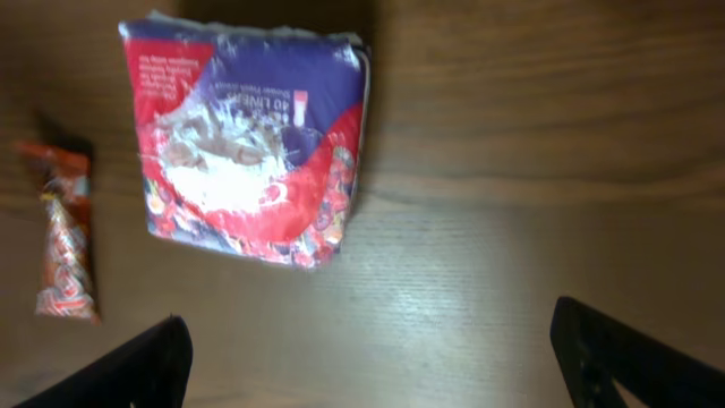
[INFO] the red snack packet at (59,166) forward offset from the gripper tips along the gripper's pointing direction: 0.19 metres.
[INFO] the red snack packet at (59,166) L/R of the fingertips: Left.
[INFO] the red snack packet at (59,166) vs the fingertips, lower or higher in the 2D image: Higher.
